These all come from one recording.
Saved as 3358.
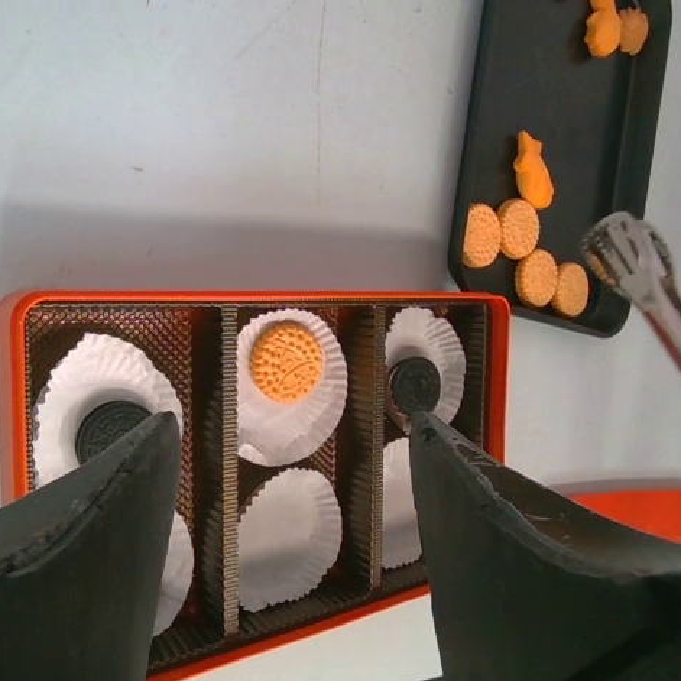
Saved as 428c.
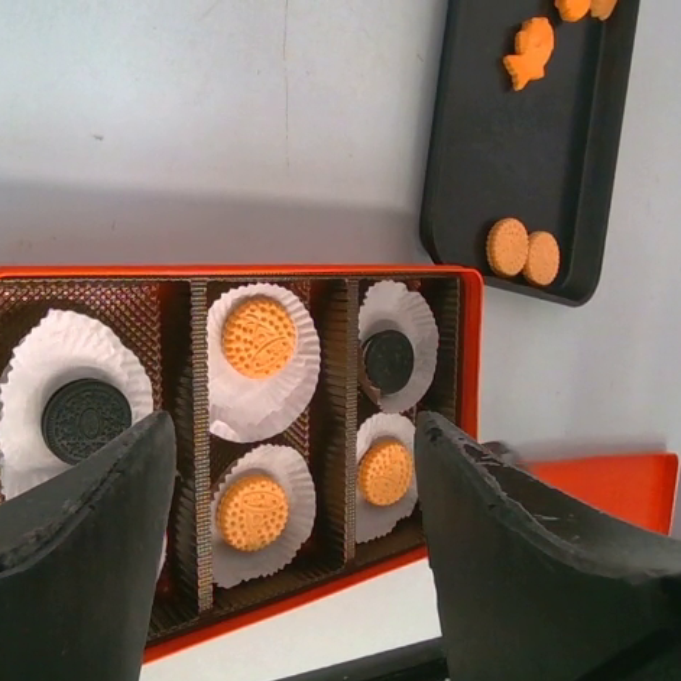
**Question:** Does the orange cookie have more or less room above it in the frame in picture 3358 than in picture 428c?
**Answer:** Less

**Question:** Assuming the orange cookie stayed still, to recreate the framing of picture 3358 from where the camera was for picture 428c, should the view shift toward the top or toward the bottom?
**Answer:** Toward the bottom

